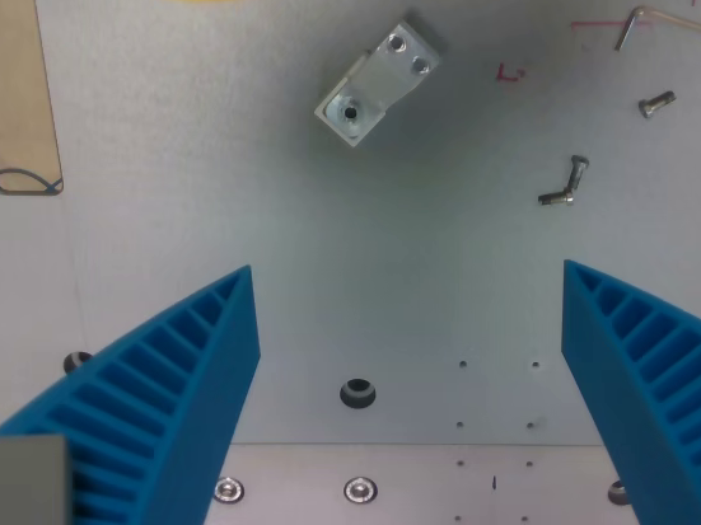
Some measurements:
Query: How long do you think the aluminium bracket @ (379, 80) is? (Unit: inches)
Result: around 1.7 in
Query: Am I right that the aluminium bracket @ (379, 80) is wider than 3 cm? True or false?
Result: False
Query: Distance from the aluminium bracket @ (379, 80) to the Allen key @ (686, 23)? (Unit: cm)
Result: Straight line: 10.5 cm.
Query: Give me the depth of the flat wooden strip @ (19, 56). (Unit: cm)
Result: Maybe 25.8 cm.
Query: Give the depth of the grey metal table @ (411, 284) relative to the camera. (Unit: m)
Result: It's roughly 0.300 m from the lens.
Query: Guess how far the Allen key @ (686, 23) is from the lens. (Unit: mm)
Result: Somewhere near 260 mm.
